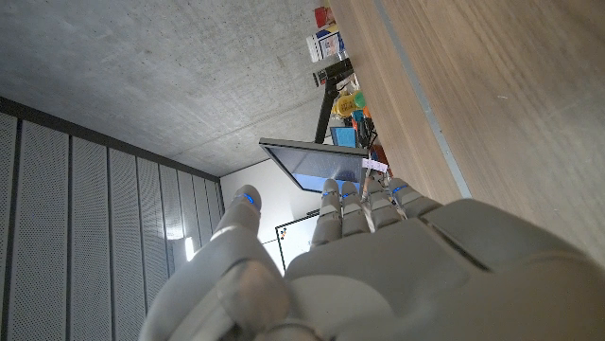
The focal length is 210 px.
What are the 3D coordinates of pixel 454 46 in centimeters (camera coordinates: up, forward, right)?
(11.5, 19.6, 14.1)

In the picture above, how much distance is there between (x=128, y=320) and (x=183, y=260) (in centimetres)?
46.3

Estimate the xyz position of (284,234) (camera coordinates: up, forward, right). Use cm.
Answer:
(-50.0, 214.0, -19.8)

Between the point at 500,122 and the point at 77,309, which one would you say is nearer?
the point at 500,122

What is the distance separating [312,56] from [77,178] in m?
1.482

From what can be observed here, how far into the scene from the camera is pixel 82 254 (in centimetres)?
114.5

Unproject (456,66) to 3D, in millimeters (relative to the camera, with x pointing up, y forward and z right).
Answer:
(101, 201, 146)

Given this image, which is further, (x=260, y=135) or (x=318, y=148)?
(x=260, y=135)

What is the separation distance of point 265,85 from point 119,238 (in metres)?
1.316

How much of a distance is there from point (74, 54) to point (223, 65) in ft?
2.070

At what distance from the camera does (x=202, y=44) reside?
1.058 m

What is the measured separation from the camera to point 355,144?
5.804 feet

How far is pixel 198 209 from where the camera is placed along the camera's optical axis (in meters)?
2.134

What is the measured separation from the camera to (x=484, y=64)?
17.0 cm

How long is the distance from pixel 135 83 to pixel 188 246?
3.751 ft

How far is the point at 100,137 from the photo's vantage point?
1.409m

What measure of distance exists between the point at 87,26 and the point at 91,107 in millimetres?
533

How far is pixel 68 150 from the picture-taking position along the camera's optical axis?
1220 millimetres

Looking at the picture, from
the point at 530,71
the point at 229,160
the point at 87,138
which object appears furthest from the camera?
the point at 229,160

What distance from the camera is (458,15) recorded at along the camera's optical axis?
181 millimetres

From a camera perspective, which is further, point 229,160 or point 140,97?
point 229,160

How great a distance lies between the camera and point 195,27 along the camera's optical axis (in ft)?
3.203

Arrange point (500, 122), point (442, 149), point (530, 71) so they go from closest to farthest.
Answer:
1. point (530, 71)
2. point (500, 122)
3. point (442, 149)
